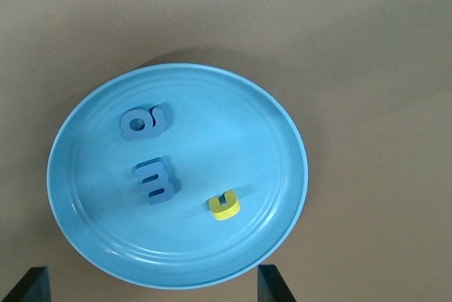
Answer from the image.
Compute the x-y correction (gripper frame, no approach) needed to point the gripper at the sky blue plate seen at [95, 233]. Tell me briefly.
Shift 5.8 cm left and 3.3 cm down.

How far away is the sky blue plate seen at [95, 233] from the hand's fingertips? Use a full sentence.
The distance from the fingertips to the sky blue plate seen at [95, 233] is 14.8 cm.

